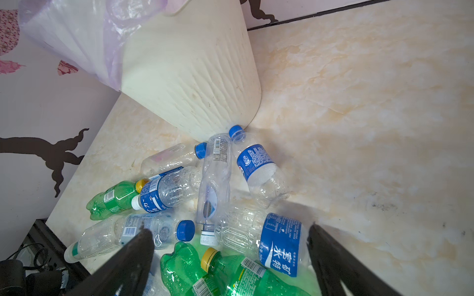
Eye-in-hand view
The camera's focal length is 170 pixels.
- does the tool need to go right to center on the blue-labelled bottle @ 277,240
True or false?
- True
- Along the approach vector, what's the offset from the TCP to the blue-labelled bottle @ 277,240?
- Still 2.7 inches.
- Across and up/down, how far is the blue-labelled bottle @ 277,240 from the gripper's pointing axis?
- You'd move 2.4 inches to the right and 4.3 inches down.
